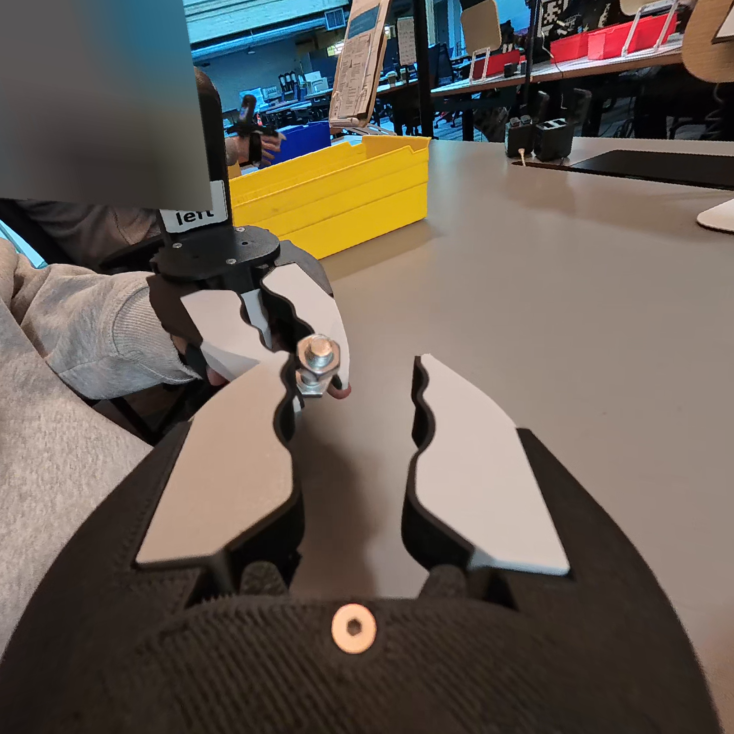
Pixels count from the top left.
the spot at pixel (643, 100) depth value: 72.6 inches
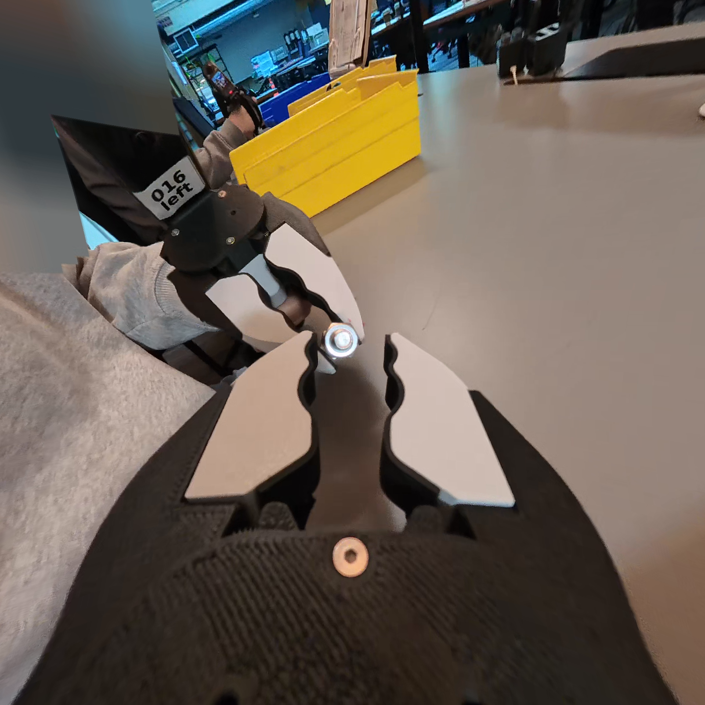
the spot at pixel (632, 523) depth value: 5.0 inches
